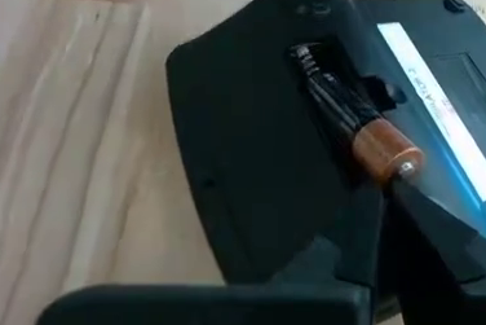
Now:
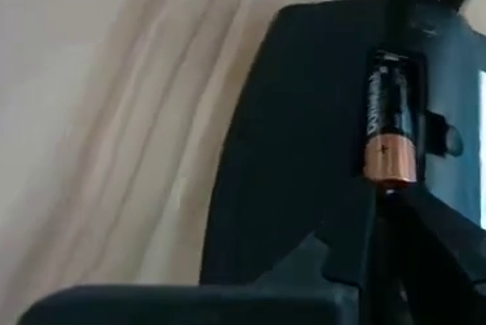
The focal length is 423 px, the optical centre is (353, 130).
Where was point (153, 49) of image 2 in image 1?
[38, 111]
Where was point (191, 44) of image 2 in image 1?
[81, 98]
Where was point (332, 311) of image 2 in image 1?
on the gripper
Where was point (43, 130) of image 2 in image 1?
out of view
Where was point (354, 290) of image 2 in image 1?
on the gripper
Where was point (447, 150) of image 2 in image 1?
moved
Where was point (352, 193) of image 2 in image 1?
on the gripper
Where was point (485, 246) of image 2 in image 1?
on the gripper
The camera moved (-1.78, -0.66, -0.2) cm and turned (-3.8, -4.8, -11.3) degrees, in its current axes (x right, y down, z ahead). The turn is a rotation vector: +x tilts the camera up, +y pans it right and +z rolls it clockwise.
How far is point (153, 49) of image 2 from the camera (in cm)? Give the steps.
Same point in image 1: (38, 111)
Lens distortion: small
With the camera's turn undone = (38, 111) rotated by (3.8, 4.8, 11.3) degrees = (99, 29)
Disparity in x = 99 - 153 = -54 px
Pixels from centre = 99 - 353 = -254 px
Depth = (focal length × move right - pixels from centre × move ahead) / disparity = (423 × (-1.78) - (-254) × (-0.2)) / (-54) = (-752.94 - 50.8) / (-54) = -803.74 / (-54) = 14.9 cm
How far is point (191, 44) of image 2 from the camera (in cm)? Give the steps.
Same point in image 1: (81, 98)
Lens distortion: small
With the camera's turn undone = (81, 98) rotated by (3.8, 4.8, 11.3) degrees = (139, 24)
Disparity in x = 139 - 191 = -52 px
Pixels from centre = 139 - 353 = -214 px
Depth = (focal length × move right - pixels from centre × move ahead) / disparity = (423 × (-1.78) - (-214) × (-0.2)) / (-52) = (-752.94 - 42.8) / (-52) = -795.74 / (-52) = 15.3 cm
